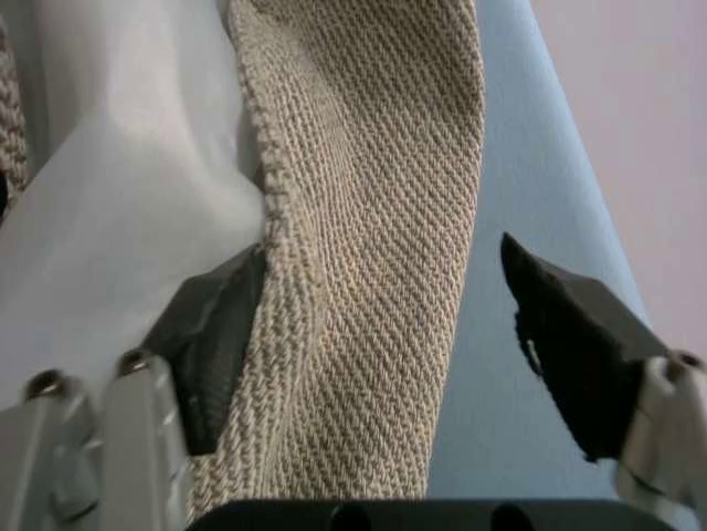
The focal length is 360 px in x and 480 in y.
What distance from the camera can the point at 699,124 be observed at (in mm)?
472

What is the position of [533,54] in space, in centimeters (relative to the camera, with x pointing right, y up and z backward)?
(21.2, 18.3, -41.0)

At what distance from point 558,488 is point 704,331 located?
288mm

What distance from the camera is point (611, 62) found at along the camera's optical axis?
49.6cm

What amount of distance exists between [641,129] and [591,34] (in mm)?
121

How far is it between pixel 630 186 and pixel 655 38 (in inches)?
5.80

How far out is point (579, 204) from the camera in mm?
408

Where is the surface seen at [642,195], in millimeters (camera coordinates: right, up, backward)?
(415, 76, -501)

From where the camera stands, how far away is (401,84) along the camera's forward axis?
19.6 cm

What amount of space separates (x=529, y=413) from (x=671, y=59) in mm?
403

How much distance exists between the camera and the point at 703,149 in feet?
1.553

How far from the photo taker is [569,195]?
1.337 feet

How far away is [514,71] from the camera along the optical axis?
0.409m

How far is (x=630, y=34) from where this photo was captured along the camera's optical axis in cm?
48.5

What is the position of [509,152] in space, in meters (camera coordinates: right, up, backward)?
(0.187, 0.100, -0.415)

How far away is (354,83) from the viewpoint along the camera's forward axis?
0.651ft

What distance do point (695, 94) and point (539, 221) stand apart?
0.909 ft

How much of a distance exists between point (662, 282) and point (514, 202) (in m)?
0.277
